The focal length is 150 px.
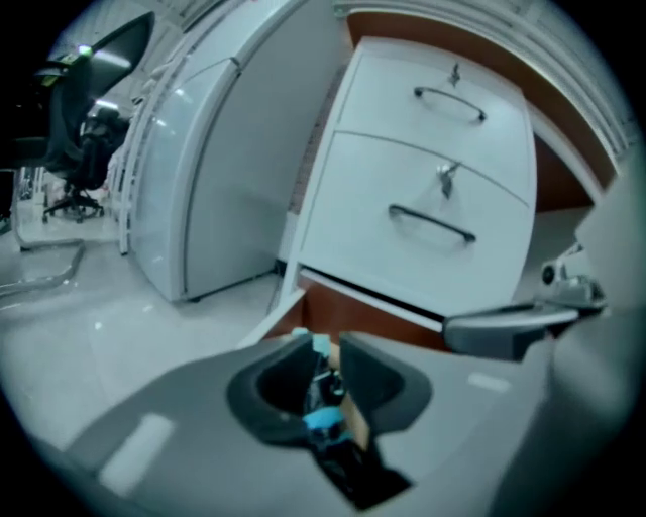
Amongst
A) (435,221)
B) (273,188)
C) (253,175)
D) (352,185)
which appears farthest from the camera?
(273,188)

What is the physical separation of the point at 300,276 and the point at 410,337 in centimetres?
18.2

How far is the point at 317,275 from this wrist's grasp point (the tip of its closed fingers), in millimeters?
112

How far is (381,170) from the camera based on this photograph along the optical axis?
0.165m

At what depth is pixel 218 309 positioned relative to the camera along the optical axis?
0.404 metres

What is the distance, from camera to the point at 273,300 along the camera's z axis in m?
0.572

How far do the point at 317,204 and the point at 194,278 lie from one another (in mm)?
413

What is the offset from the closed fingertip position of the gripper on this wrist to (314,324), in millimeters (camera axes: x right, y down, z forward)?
(-26, 64, 147)

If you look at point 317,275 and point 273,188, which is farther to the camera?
point 273,188

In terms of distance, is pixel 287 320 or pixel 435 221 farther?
pixel 287 320

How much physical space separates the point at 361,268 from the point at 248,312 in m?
0.428

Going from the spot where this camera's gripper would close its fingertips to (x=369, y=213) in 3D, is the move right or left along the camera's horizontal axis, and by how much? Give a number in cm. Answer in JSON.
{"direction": "right", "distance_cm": 4.7}

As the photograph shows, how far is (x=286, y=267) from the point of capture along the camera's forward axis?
81.1 cm

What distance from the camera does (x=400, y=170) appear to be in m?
0.158

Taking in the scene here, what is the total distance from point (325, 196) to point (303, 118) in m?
0.653

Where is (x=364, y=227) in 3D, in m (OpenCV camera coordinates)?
(0.050, -0.038, 0.181)

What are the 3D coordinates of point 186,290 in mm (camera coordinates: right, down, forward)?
(-385, 89, 334)

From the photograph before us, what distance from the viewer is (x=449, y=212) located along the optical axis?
148 mm

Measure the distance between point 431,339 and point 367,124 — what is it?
0.998 ft

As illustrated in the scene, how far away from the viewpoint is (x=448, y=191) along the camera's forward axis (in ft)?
0.439

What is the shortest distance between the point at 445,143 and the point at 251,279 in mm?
743

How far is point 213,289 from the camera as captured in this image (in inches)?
17.25

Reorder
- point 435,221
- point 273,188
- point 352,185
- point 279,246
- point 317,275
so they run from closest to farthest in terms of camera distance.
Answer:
point 435,221 < point 352,185 < point 317,275 < point 273,188 < point 279,246

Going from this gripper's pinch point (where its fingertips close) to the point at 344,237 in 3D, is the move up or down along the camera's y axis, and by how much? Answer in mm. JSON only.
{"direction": "up", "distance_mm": 80}

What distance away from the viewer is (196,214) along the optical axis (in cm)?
30.6

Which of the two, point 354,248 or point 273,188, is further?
point 273,188

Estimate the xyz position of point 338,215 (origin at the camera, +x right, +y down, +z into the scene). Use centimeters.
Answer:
(1.8, -5.4, 18.8)
